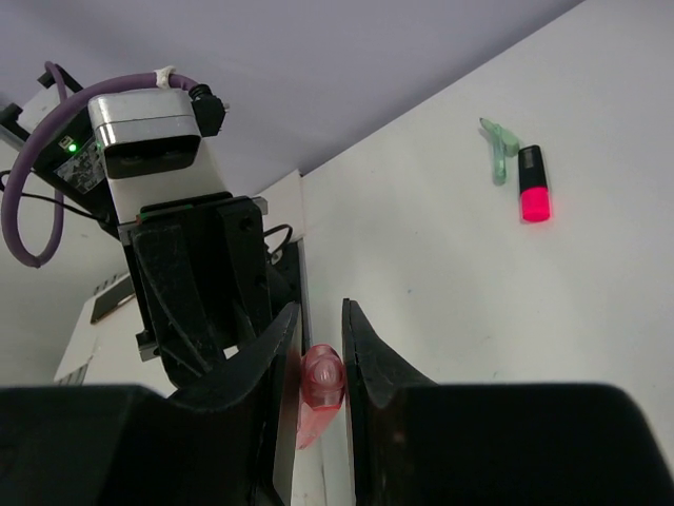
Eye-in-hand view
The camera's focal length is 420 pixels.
What's the depth of the spot at pixel (448,374) in this frame? Approx. 15.0 inches
distance from camera to the spot at pixel (151,51)? Approx. 23.3 inches
Depth estimate for the spot at pixel (98,211), please. Approx. 10.2 inches
Which is the closer of the two, the spot at pixel (619,356) or the spot at pixel (176,281)? The spot at pixel (176,281)
Say the depth of the spot at pixel (498,185). Approx. 18.7 inches
Say the depth of the spot at pixel (164,89). Approx. 7.2 inches
